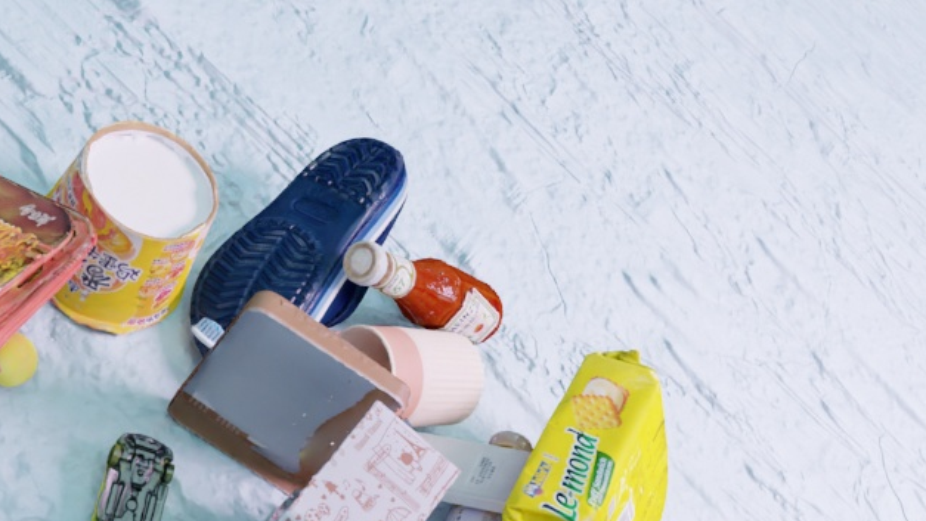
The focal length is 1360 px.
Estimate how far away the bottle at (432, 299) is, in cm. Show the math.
Opposite edges: (346, 251), (499, 328)
Physical span ≈ 14.1 cm
Span in pixels = √((499 − 346)² + (328 − 251)²) = 171 px
Depth = focal length × physical span ÷ span in pixels = 1360 × 14.1 ÷ 171 = 112.1 cm
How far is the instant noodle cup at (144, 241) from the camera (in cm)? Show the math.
Opposite edges: (133, 121), (133, 332)
Physical span ≈ 16.1 cm
Span in pixels = 332 − 121 = 211 px
Depth = focal length × physical span ÷ span in pixels = 1360 × 16.1 ÷ 211 = 103.8 cm
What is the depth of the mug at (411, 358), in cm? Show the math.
Opposite edges: (353, 346), (478, 348)
Physical span ≈ 10.2 cm
Span in pixels = √((478 − 353)² + (348 − 346)²) = 125 px
Depth = focal length × physical span ÷ span in pixels = 1360 × 10.2 ÷ 125 = 111.0 cm
